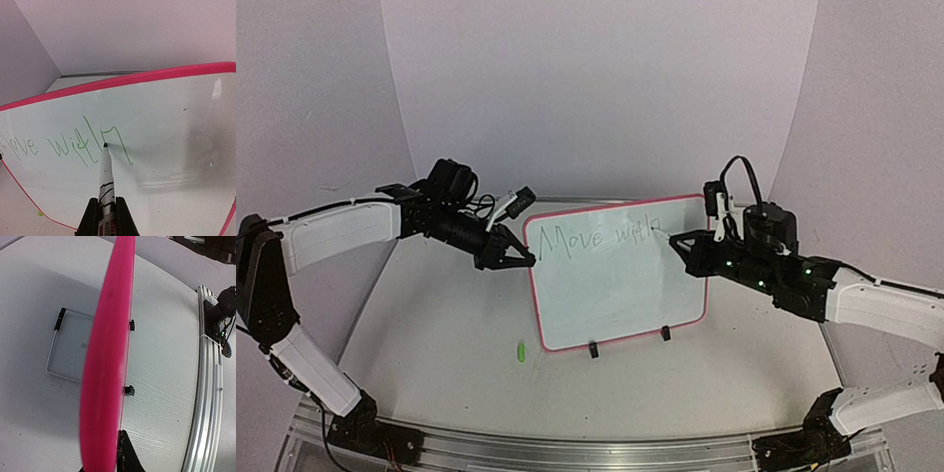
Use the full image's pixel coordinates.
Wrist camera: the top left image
**I'm trying to tell which is farther from the camera, the marker @ (107, 182) or the spot at pixel (74, 71).**
the spot at pixel (74, 71)

**Find the depth of the spot at pixel (139, 173).**
roughly 143 mm

**How far does the camera sit from the spot at pixel (96, 227)?**
roughly 69 mm

